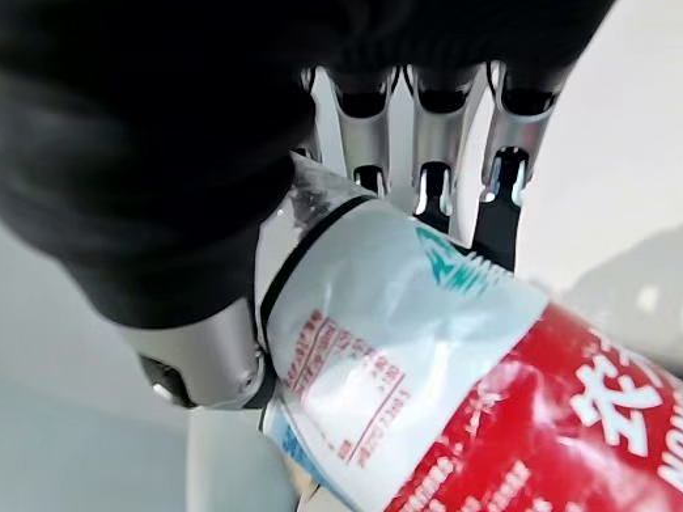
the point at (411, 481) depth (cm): 7.5
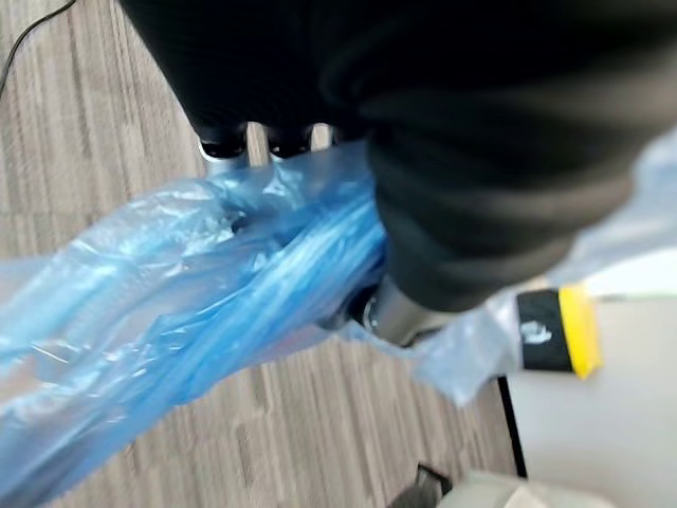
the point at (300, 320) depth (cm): 12.1
